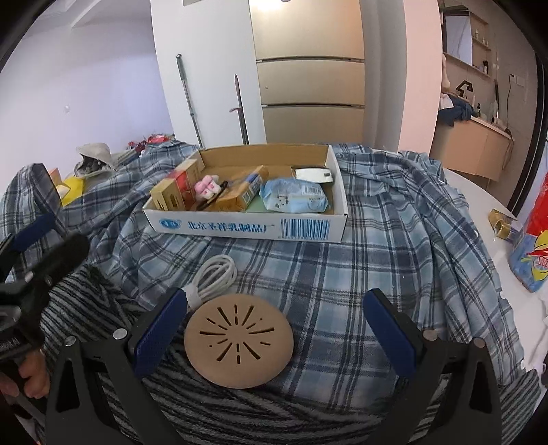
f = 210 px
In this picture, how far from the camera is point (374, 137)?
1383 mm
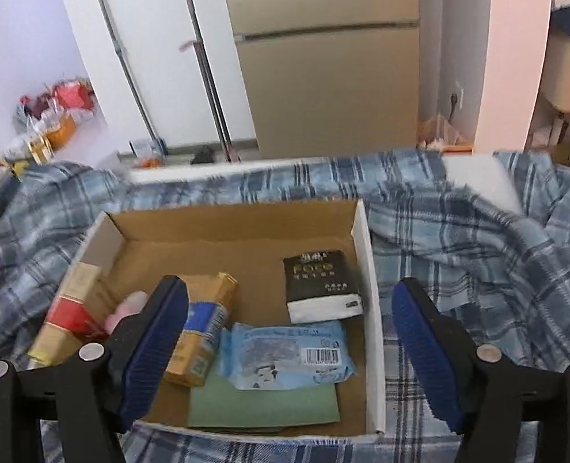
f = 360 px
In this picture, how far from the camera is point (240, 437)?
168 mm
